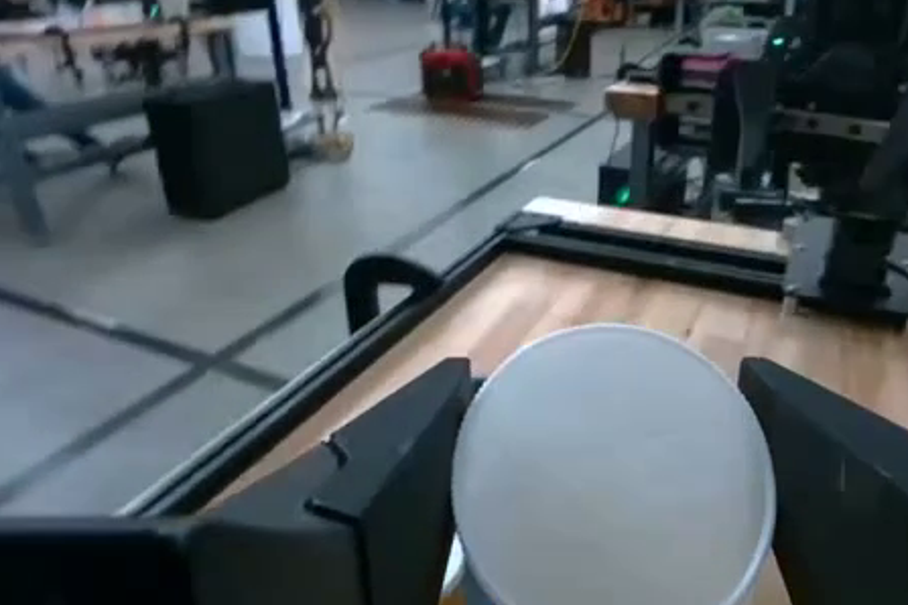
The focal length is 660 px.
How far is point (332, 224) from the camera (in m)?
3.14
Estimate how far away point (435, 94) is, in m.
5.60
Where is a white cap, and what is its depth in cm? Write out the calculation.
Position in the image: (614, 474)
Opposite edges: (454, 481), (772, 481)
Size in pixels = 772 - 454 = 318 px
Real size ≈ 4.4 cm
Depth = focal length · real size / size in pixels = 660 · 4.4 / 318 = 9.1 cm
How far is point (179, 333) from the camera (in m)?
2.23
